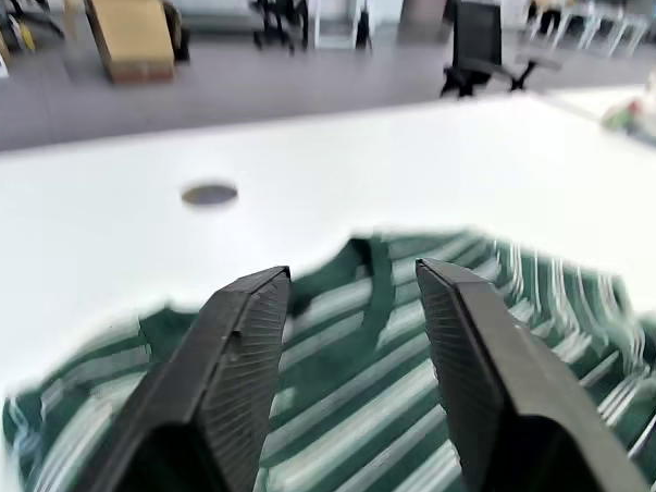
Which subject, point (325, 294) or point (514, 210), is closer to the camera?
point (325, 294)

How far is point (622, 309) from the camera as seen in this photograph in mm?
257

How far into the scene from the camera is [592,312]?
0.250 meters

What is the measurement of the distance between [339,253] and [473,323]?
0.230m

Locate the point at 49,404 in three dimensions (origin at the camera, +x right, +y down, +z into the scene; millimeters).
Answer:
(-157, 89, 184)

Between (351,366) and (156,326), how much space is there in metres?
0.138

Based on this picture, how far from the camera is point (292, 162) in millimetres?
427

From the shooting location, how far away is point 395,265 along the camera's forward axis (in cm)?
28.3

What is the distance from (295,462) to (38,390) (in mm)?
154

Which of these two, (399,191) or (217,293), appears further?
(399,191)

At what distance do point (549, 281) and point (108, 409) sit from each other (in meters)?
0.332

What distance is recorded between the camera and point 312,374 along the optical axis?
209 millimetres

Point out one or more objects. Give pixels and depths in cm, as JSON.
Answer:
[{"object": "collar", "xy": [369, 267], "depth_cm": 28.0}]

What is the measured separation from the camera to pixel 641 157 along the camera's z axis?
57.4 cm

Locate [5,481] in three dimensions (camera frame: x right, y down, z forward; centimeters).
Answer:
(-16.2, 11.8, 15.9)

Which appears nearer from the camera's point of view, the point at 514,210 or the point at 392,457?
the point at 392,457

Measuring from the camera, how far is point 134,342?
0.218m

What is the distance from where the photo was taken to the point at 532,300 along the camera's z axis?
0.261 metres
